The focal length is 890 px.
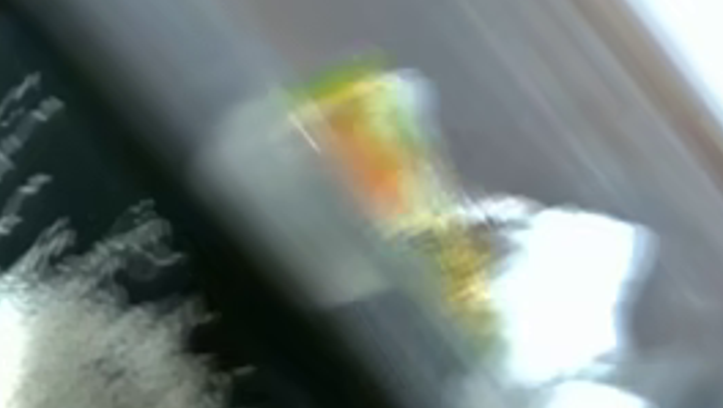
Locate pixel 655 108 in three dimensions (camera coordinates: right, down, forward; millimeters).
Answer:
(152, -49, 517)

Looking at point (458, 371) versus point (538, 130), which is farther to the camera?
point (538, 130)

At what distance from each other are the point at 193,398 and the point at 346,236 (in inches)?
3.25

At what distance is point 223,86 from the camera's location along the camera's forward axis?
0.375 m

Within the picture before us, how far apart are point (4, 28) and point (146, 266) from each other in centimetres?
10.9

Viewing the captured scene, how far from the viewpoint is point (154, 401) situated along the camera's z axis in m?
0.313

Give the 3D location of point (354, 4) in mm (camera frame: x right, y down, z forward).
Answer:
(-6, -93, 430)

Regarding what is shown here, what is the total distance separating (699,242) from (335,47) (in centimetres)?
22.1

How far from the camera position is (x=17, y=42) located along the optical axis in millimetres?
334

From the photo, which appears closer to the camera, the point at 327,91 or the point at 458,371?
the point at 458,371

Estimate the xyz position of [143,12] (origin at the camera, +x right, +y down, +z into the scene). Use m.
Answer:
(-0.091, -0.080, 0.368)

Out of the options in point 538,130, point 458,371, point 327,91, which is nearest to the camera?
point 458,371

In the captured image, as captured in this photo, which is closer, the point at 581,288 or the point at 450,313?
the point at 450,313

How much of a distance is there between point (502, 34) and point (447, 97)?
5.7cm

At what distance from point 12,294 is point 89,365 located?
38 mm

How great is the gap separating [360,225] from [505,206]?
0.379 feet

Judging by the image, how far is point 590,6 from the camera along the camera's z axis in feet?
1.700

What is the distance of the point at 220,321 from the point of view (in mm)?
338

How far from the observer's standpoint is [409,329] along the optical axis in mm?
322

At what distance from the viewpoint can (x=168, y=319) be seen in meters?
0.328

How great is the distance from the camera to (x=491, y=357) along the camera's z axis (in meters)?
0.343

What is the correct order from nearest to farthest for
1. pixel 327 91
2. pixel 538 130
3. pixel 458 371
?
1. pixel 458 371
2. pixel 327 91
3. pixel 538 130

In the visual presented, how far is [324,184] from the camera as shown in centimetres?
34.0
